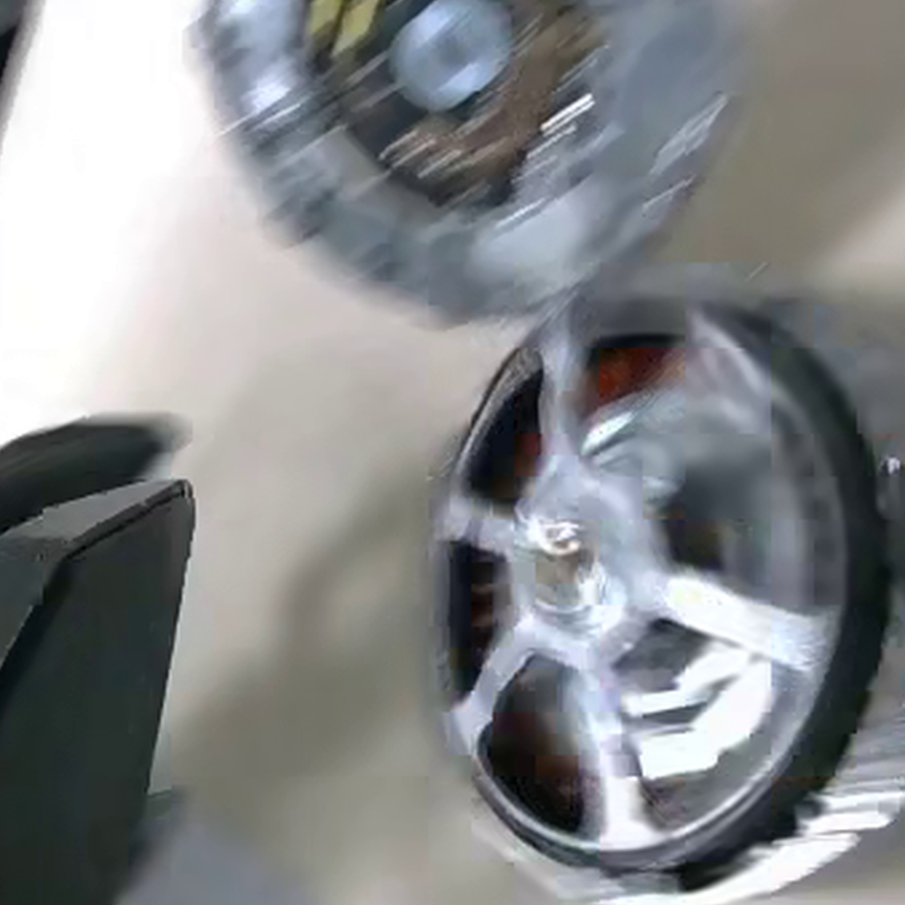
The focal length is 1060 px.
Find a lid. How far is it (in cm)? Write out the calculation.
Position in the image: (467, 30)
Endpoints: (202, 34), (729, 34)
Apparent span = 729 − 202 = 527 px
Real span ≈ 8.6 cm
Distance from the camera = focal length × real span ÷ apparent span = 1060 × 8.6 ÷ 527 = 17.3 cm
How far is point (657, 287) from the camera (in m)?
0.159
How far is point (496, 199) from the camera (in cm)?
17.3
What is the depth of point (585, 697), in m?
0.151
